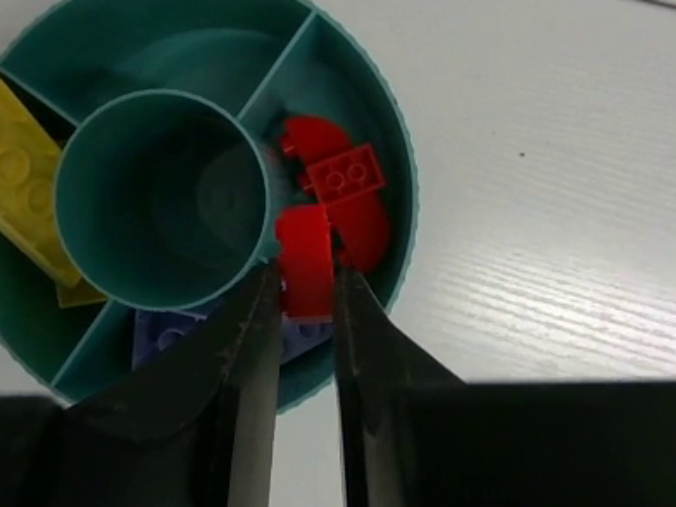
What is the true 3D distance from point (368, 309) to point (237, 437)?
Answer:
1.5 inches
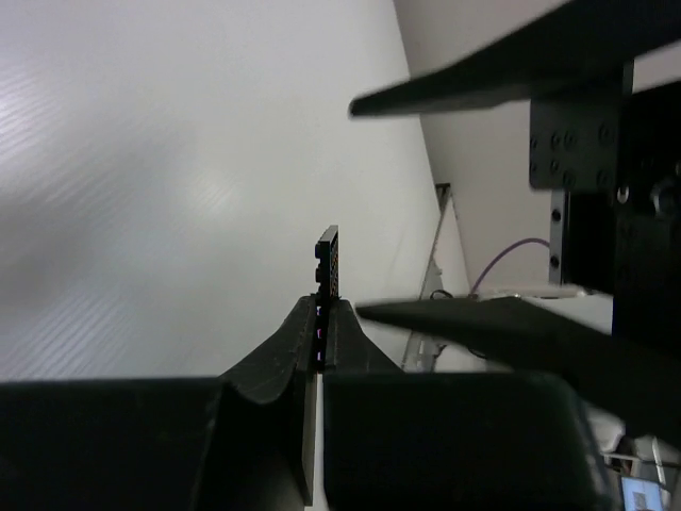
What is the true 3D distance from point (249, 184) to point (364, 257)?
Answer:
7.7 inches
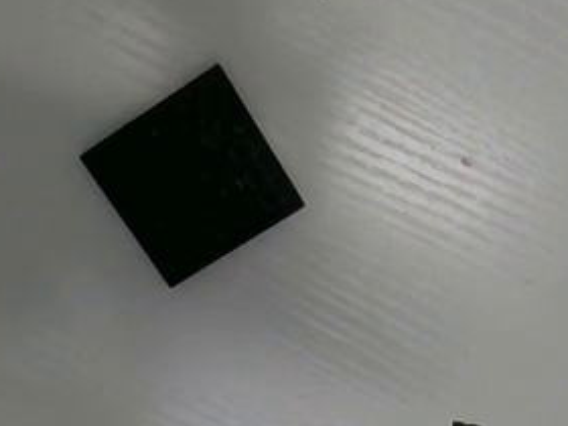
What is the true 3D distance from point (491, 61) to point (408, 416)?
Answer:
4.4 inches
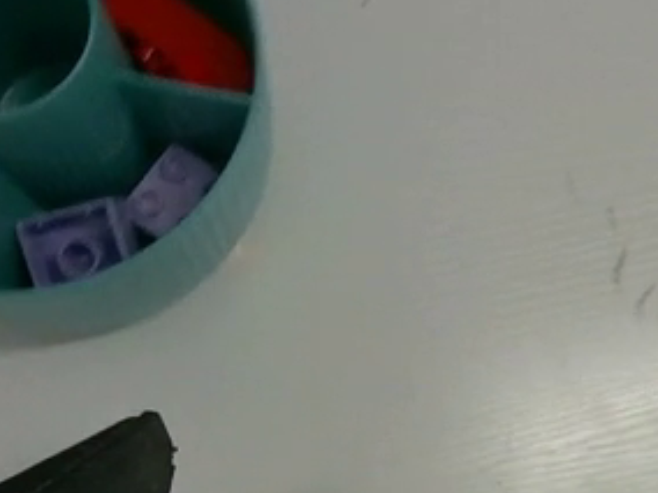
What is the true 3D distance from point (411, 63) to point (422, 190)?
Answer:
2.2 inches
